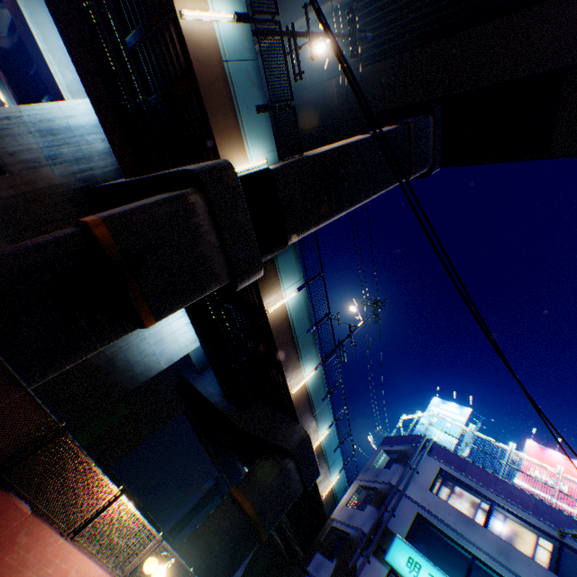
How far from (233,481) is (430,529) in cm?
3511

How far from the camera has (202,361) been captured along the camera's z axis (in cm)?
2130

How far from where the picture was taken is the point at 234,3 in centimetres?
891

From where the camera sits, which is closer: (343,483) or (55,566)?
(55,566)

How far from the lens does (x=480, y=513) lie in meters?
15.5

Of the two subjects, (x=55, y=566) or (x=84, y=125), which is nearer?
(x=55, y=566)

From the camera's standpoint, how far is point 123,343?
17.2 meters

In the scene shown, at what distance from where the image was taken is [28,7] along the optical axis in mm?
11891

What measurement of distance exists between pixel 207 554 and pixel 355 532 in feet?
26.4

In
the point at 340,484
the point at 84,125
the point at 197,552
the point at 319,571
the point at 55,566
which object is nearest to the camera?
the point at 55,566

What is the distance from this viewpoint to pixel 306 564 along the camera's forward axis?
16266 millimetres

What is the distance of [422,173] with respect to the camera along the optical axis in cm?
1988

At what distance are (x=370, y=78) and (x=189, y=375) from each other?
949 inches

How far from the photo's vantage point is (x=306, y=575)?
15.5 meters

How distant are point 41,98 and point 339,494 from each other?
36010mm

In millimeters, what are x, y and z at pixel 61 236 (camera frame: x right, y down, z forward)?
(-5323, -1217, 6773)

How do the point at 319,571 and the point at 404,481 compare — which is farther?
the point at 404,481

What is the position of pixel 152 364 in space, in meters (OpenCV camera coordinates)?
(-8.77, 4.93, 18.66)

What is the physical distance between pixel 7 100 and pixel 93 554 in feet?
106

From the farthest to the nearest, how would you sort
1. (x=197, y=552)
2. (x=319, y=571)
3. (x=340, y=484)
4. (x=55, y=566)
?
(x=340, y=484)
(x=319, y=571)
(x=197, y=552)
(x=55, y=566)

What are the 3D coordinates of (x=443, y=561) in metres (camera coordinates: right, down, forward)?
(7.64, 13.47, 14.25)

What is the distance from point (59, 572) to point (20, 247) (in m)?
7.41

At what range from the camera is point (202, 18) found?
8.34 metres
